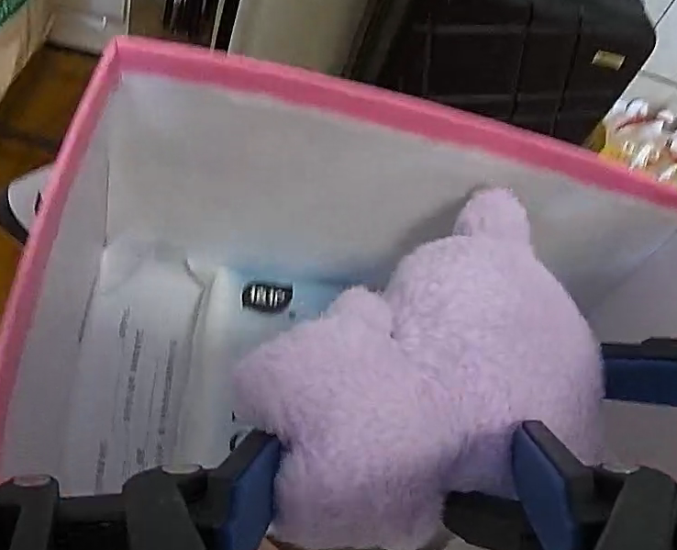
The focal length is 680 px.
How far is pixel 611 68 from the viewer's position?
823mm

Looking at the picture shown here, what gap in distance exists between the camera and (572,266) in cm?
24.4

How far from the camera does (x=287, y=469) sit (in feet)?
0.470

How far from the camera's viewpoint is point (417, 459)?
0.487 feet

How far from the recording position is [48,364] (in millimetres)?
165

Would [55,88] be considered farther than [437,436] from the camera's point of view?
Yes

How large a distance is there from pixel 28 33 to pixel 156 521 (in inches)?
37.80

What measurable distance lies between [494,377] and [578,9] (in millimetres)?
737

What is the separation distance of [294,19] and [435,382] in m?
0.965

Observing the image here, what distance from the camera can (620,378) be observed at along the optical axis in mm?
176

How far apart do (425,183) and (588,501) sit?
0.417ft

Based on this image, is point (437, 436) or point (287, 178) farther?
point (287, 178)

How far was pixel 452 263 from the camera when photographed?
0.573 ft

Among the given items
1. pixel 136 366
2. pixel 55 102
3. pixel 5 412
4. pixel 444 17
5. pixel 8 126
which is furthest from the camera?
pixel 55 102

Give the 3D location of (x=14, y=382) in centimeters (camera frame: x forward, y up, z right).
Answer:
(12.7, -2.1, -6.6)

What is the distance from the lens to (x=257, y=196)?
22.0cm

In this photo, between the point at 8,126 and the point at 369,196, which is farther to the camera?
the point at 8,126

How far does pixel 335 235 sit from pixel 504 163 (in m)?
0.063

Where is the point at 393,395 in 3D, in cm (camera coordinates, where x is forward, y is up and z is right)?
(15.2, -2.7, 1.2)

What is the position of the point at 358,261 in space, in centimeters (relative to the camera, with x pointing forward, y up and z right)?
(24.5, 0.5, 0.7)

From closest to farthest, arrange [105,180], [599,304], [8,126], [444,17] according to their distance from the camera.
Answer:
1. [105,180]
2. [599,304]
3. [444,17]
4. [8,126]

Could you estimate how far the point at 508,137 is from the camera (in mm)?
196
